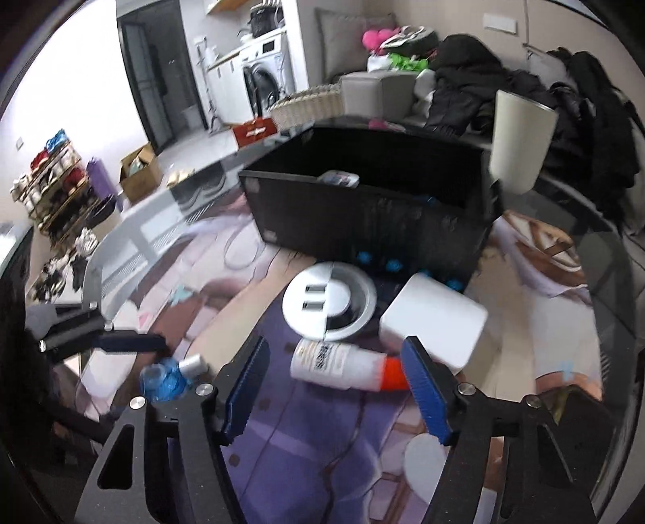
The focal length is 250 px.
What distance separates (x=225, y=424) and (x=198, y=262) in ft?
0.620

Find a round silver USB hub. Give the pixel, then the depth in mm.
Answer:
(331, 298), 153 mm

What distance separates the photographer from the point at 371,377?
117 mm

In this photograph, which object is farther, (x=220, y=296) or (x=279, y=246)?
(x=279, y=246)

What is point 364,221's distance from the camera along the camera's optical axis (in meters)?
0.145

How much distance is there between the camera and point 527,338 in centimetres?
13.2

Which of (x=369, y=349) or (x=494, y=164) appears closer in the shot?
(x=369, y=349)

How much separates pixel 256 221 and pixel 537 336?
0.788 feet

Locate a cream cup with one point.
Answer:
(519, 140)

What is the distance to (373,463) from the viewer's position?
103 mm

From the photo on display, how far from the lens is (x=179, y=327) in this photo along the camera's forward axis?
6.64 inches

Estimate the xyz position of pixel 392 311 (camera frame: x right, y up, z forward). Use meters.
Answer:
(0.032, -0.018, 0.135)

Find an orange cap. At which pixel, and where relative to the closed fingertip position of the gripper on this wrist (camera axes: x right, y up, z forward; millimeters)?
(394, 373), offset (29, -11, -13)

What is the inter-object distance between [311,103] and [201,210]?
0.915m

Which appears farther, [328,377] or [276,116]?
[276,116]

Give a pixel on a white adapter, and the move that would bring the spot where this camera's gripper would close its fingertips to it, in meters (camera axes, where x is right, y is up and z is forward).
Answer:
(433, 319), offset (0.054, 0.015, 0.000)

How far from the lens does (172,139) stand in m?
2.381

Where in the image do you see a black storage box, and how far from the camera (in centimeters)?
(362, 201), 13.4 centimeters

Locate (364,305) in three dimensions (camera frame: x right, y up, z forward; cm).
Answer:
(1.8, -1.5, 14.8)

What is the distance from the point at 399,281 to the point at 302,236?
79mm

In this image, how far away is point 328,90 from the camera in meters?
1.044

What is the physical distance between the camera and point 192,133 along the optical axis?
2381 millimetres

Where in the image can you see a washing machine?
(262, 68)
